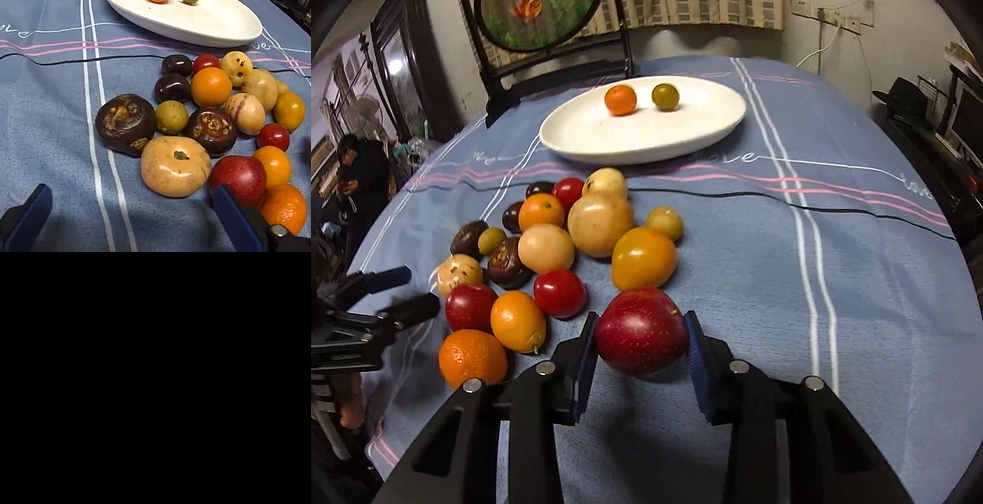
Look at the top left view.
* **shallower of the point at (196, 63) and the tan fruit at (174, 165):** The tan fruit at (174, 165).
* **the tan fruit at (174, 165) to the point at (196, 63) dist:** 12.1 centimeters.
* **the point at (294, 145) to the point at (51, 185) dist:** 22.5 centimeters.
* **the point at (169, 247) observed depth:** 12.0 centimeters.
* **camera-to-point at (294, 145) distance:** 19.2 centimeters.
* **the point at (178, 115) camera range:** 16.1 centimeters.
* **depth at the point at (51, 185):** 12.7 centimeters.
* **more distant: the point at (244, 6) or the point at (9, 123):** The point at (244, 6).
